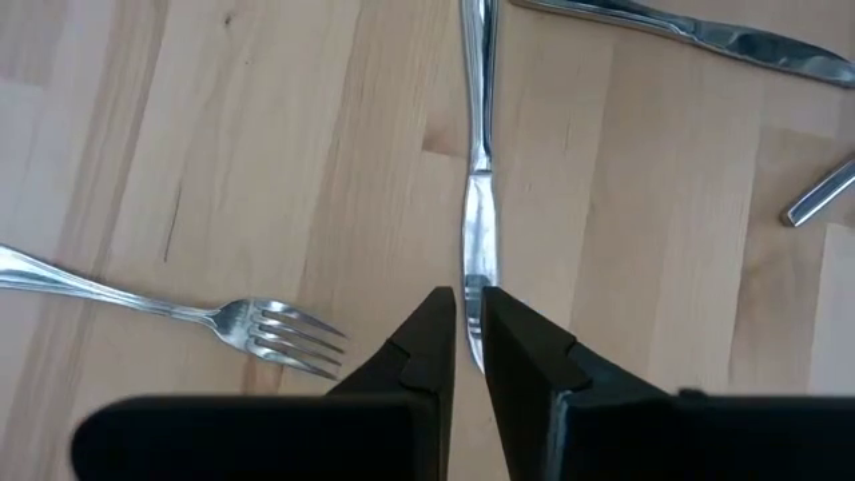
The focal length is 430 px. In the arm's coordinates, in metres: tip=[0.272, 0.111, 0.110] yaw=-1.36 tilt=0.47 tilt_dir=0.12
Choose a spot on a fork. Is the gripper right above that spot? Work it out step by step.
Fork: at (269, 328)
Going straight down, the gripper lands at: (434, 300)
Offset right in the picture ≈ -0.082 m
Offset up in the picture ≈ -0.013 m
Picture right, in the arm's axes = (cos(yaw), sin(yaw)) = (cos(-1.36), sin(-1.36)) = (0.209, -0.978)
Picture up, in the arm's axes = (-sin(yaw), cos(yaw)) = (0.978, 0.209)
Move = offset right × picture right + offset up × picture up = -0.082 × (0.209, -0.978) + (-0.013) × (0.978, 0.209) = (-0.030, 0.077) m
New position = tip + move = (0.272, 0.111) + (-0.030, 0.077) = (0.242, 0.188) m
Distance to move = √((-0.030)² + 0.077²) = 0.083 m
Lined up (within 0.02 m)? 0.083 ≥ 0.02, so no
